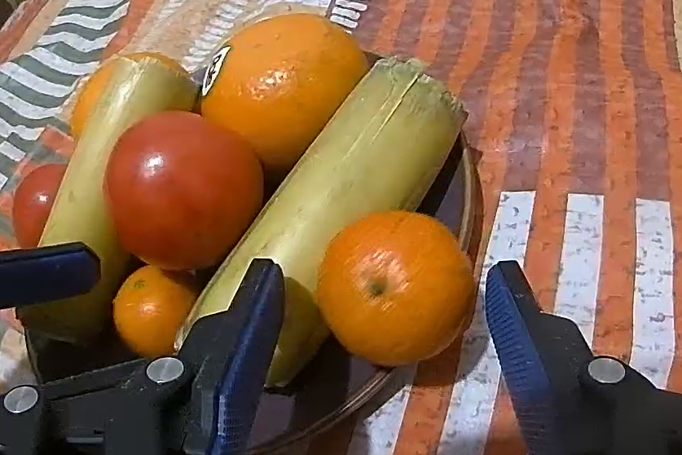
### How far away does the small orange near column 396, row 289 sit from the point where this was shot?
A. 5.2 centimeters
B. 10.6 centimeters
B.

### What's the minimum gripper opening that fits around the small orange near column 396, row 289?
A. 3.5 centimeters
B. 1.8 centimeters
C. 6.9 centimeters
A.

